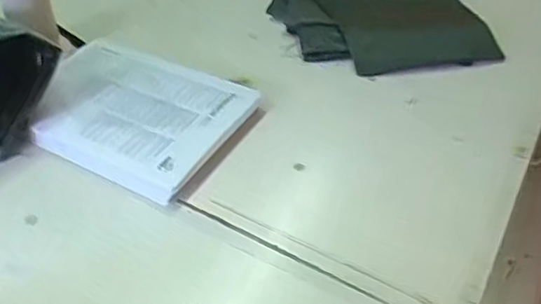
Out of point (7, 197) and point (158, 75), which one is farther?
point (158, 75)

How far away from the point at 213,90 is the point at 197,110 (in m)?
0.051

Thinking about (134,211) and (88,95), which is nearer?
(134,211)

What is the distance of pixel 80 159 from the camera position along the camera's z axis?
0.674m

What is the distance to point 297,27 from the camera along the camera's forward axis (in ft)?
3.113

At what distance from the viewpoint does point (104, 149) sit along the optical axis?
672 millimetres

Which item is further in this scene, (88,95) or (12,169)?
(88,95)

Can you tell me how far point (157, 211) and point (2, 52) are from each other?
0.270 m

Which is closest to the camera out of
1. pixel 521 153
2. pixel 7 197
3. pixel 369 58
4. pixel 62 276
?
pixel 62 276

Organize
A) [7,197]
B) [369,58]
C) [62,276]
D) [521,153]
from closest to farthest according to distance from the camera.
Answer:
[62,276]
[7,197]
[521,153]
[369,58]

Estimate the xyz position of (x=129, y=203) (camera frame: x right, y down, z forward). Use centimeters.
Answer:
(-16.2, 5.9, 63.1)

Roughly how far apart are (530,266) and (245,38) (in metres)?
0.584

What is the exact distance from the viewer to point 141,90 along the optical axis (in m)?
0.769

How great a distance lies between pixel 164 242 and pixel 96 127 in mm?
190

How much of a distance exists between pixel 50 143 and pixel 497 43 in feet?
3.363

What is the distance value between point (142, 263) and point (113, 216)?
0.233 ft

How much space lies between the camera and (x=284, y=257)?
0.584 metres

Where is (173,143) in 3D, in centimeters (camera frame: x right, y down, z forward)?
(-12.0, -1.0, 68.0)

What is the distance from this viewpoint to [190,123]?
2.348 feet

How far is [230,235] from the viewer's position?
609 mm

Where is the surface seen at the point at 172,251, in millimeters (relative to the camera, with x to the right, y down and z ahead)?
(-106, 108, 596)

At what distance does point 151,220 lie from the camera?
615 millimetres

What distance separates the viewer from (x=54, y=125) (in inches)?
27.40
